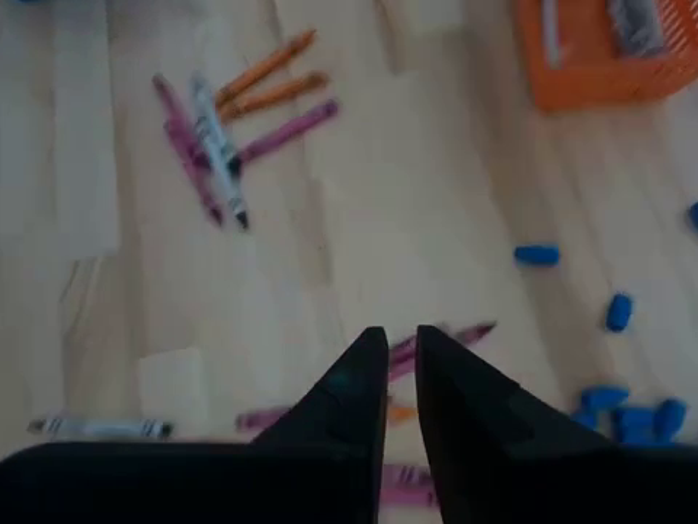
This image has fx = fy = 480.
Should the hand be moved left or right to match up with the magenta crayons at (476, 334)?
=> right
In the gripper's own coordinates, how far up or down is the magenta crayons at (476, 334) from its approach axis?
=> down 81 mm
